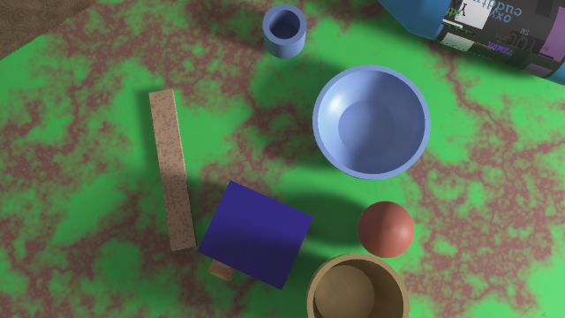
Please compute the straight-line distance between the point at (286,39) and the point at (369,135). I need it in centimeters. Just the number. 10
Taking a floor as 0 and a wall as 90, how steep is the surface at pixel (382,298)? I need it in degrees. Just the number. 83
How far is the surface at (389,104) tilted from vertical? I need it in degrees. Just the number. 63
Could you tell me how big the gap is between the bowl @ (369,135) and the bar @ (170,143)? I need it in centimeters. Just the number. 10
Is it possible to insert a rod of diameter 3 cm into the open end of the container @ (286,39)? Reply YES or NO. NO.
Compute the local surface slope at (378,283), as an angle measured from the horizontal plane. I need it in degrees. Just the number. 82
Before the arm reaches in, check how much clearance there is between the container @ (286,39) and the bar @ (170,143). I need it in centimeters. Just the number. 8
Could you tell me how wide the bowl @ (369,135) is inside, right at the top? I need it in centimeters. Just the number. 8
